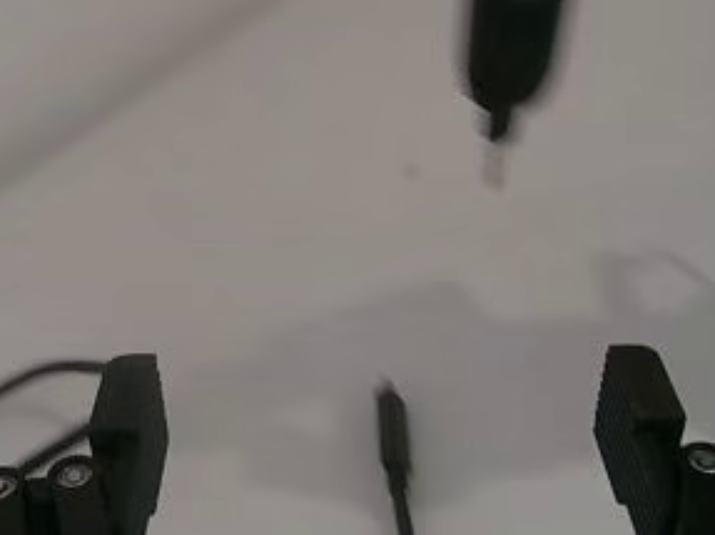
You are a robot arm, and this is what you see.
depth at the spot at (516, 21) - 20.8cm
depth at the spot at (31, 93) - 51.7cm
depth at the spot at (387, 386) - 41.7cm
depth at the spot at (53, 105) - 52.8cm
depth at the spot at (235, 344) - 45.2cm
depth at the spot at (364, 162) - 54.7cm
